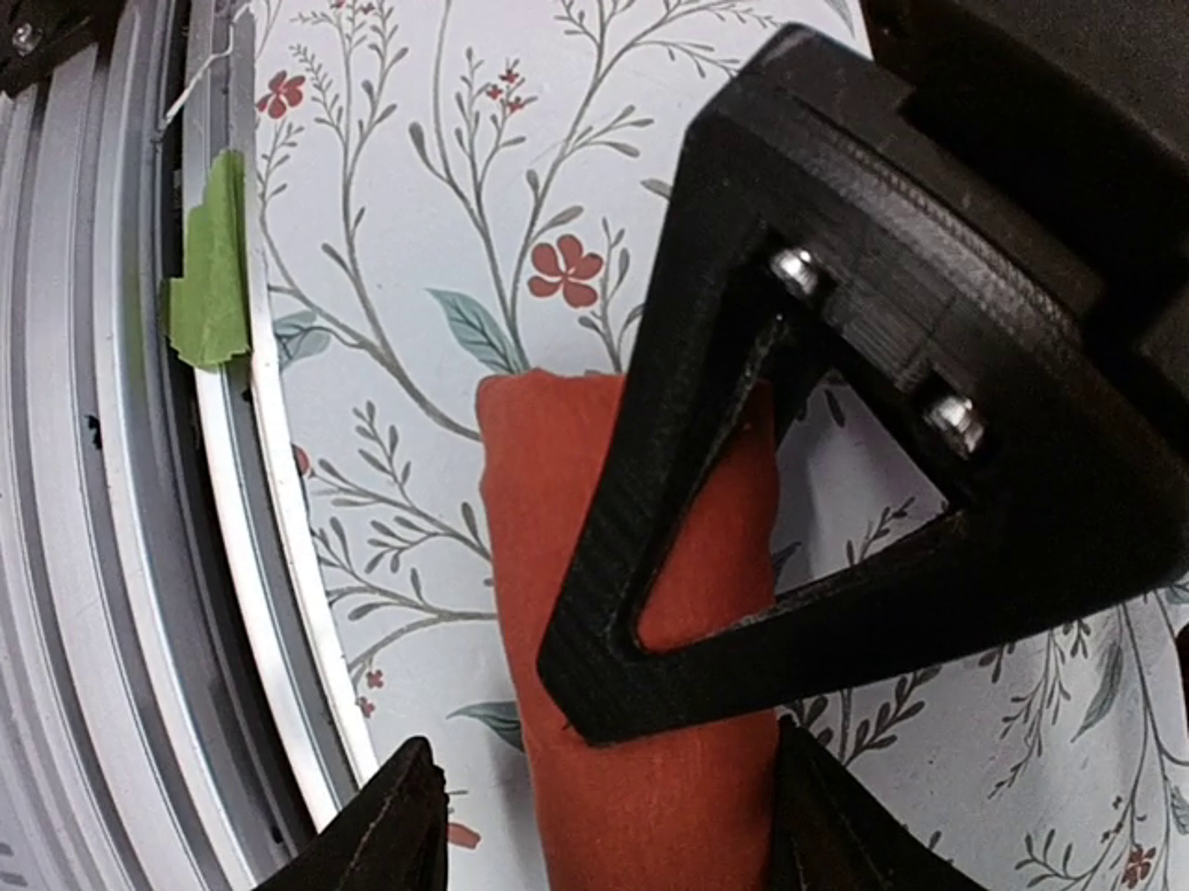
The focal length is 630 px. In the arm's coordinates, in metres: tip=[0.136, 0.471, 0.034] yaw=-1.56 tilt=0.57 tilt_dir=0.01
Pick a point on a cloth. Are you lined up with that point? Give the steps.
Cloth: at (671, 808)
Going straight down, the gripper lands at: (606, 765)
Offset right in the image ≈ 0.009 m
Offset up in the image ≈ -0.001 m
Image right, in the arm's axes = (cos(yaw), sin(yaw)) = (cos(-1.56), sin(-1.56)) = (0.011, -1.000)
Image up, in the arm's axes = (-sin(yaw), cos(yaw)) = (1.000, 0.011)
Move = offset right * image right + offset up * image up = 0.009 * (0.011, -1.000) + (-0.001) * (1.000, 0.011) = (-0.001, -0.009) m
Target = tip + move = (0.136, 0.471) + (-0.001, -0.009) = (0.135, 0.462) m
Distance to move = sqrt((-0.001)^2 + (-0.009)^2) = 0.009 m
Lined up (within 0.02 m)? 0.009 < 0.02, so yes
